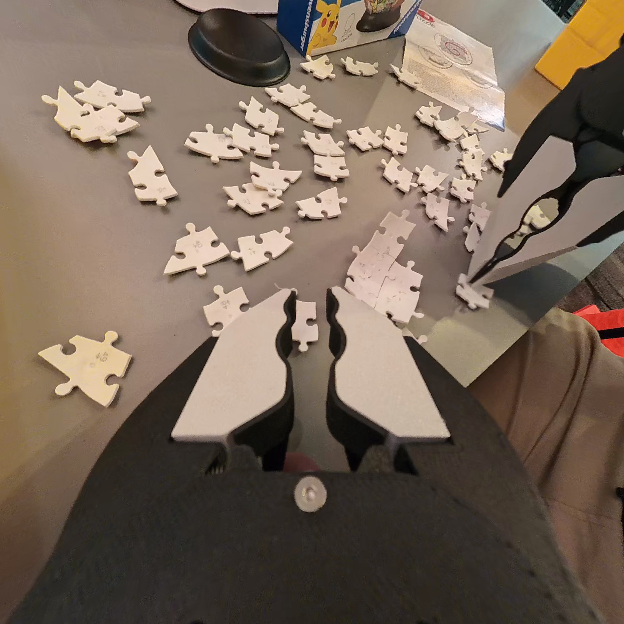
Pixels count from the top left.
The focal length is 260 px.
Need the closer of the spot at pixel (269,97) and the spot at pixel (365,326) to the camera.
The spot at pixel (365,326).
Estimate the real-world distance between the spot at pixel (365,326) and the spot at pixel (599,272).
2230 mm.
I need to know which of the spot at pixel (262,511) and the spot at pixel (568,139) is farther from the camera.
The spot at pixel (568,139).
